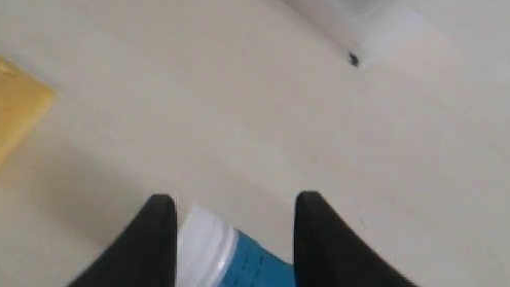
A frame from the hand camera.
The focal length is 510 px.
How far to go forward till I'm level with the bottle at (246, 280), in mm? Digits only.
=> 76
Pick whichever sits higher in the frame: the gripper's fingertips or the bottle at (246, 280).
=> the gripper's fingertips
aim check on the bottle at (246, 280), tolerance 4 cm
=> nope
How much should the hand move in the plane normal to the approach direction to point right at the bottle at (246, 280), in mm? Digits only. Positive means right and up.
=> (4, -80)
